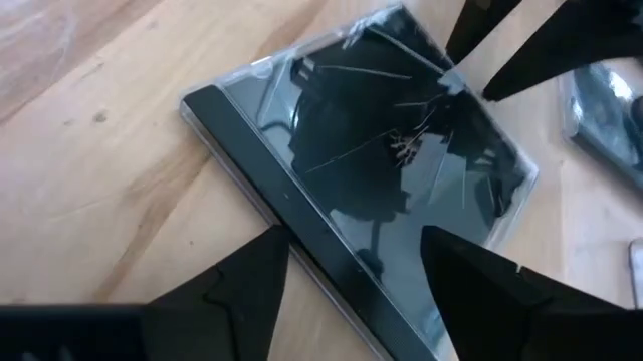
As far as I can tell, the spot at pixel (421, 226) is 135 mm from the camera.
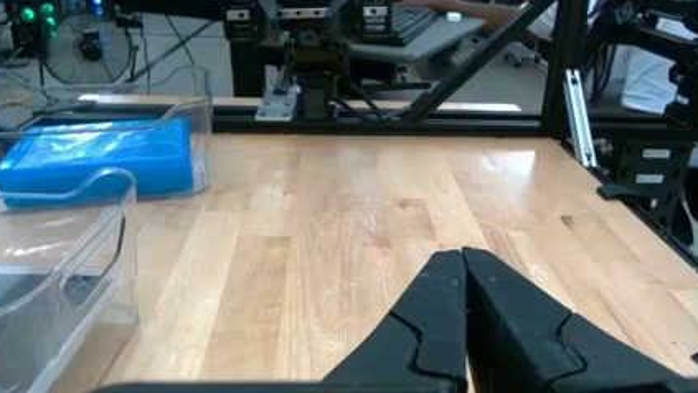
As far as I can tell, the spot at pixel (63, 175) is 545 mm from the camera.
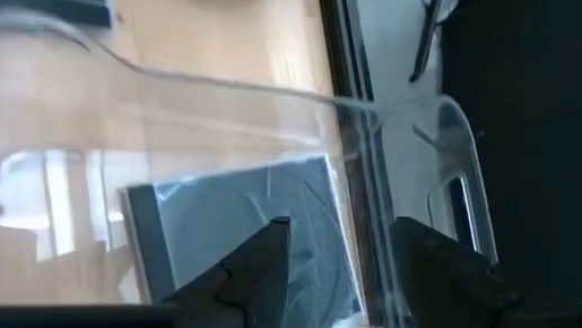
As far as I can tell, the spot at pixel (52, 160) is 178 mm from the camera.
